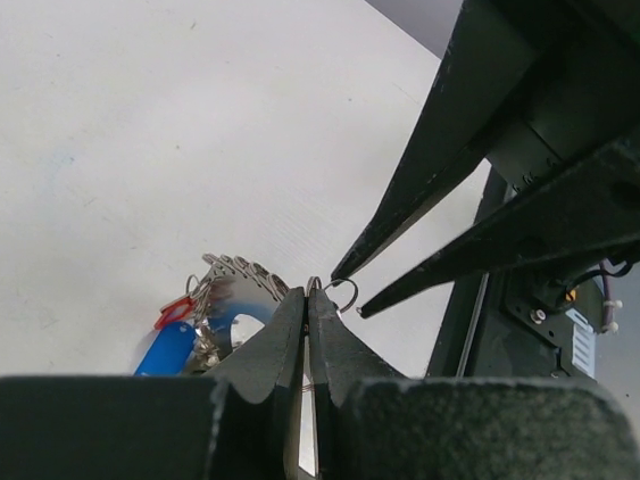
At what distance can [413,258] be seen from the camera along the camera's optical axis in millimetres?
403

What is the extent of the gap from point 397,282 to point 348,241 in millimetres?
217

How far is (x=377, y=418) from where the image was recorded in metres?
0.03

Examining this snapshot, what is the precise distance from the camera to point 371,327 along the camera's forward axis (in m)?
0.34

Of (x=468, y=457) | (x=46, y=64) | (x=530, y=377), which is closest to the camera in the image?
(x=468, y=457)

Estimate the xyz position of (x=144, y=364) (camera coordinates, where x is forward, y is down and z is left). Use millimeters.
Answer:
(250, 71, 100)

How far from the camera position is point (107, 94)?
1.127ft

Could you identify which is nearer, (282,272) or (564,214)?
(564,214)

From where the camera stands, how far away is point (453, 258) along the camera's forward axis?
0.14 metres

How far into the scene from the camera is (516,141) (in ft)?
0.45

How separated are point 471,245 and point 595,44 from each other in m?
0.06

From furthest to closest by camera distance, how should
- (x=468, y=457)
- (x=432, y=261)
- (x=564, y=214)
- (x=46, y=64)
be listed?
(x=46, y=64), (x=432, y=261), (x=564, y=214), (x=468, y=457)

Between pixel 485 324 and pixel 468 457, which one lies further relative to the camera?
pixel 485 324

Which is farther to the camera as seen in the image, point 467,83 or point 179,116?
point 179,116

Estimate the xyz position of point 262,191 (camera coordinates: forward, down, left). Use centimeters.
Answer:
(36.3, -3.9, 4.7)

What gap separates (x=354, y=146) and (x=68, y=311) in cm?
29.7

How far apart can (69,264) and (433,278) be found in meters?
0.22

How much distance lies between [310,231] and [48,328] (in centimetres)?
19.7

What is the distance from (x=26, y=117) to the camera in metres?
0.30

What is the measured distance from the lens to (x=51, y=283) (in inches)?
10.04

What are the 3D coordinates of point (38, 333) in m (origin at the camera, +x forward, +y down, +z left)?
(0.238, 0.051, 0.155)

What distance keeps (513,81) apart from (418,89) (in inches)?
19.21

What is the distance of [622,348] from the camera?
469mm
